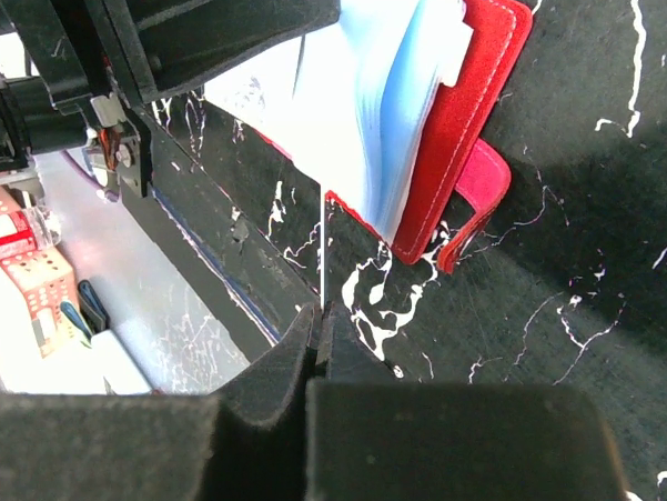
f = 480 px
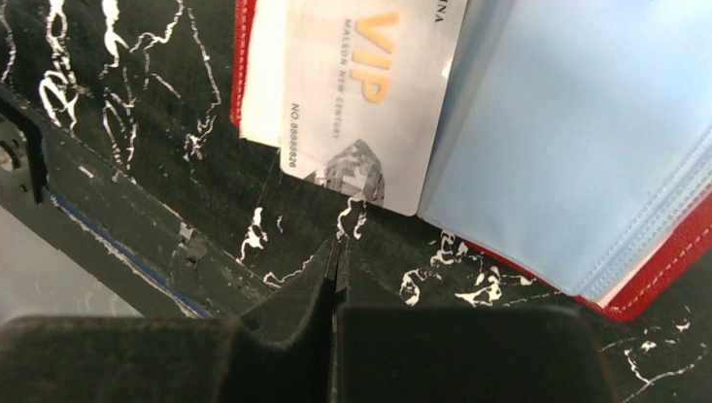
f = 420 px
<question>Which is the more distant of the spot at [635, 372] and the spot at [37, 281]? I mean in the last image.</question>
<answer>the spot at [37, 281]</answer>
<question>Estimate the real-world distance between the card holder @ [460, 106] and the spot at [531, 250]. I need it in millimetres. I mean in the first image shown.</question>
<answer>55 mm</answer>
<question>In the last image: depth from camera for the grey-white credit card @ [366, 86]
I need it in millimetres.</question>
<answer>129 mm</answer>
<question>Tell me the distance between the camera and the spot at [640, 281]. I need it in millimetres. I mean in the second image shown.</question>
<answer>125 mm</answer>
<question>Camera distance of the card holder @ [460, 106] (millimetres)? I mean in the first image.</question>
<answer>161 mm</answer>
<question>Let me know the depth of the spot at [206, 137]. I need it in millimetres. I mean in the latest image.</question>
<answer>188 mm</answer>
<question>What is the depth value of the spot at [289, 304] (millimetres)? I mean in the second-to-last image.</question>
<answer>302 mm</answer>
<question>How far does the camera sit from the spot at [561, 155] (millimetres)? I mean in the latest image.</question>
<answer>114 mm</answer>
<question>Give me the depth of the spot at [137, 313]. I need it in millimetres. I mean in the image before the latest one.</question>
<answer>577 mm</answer>
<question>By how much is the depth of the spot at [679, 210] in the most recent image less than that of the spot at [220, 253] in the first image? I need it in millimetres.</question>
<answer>244 mm</answer>
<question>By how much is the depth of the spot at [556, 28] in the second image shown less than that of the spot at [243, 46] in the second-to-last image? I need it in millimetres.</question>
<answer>68 mm</answer>
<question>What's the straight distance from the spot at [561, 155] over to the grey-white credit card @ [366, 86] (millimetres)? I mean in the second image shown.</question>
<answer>60 mm</answer>
